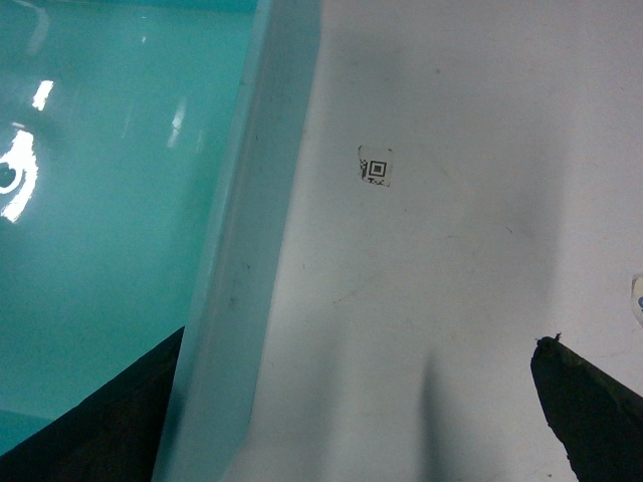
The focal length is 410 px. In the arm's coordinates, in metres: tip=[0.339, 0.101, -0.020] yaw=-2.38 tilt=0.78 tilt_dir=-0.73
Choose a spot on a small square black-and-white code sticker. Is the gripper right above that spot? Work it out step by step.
Small square black-and-white code sticker: at (377, 167)
Going straight down, the gripper lands at: (365, 345)
Error right in the image ≈ 0.005 m
Error up in the image ≈ 0.081 m
Image right, in the arm's axes = (cos(yaw), sin(yaw)) = (cos(-2.38), sin(-2.38)) = (-0.724, -0.690)
Image up, in the arm's axes = (-sin(yaw), cos(yaw)) = (0.690, -0.724)
Move = error right × image right + error up × image up = 0.005 × (-0.724, -0.690) + 0.081 × (0.690, -0.724) = (0.052, -0.062) m
Goal = tip + move = (0.339, 0.101) + (0.052, -0.062) = (0.391, 0.039) m
Distance to move = √(0.052² + (-0.062)²) = 0.081 m
Lined up (within 0.02 m)? 0.081 ≥ 0.02, so no
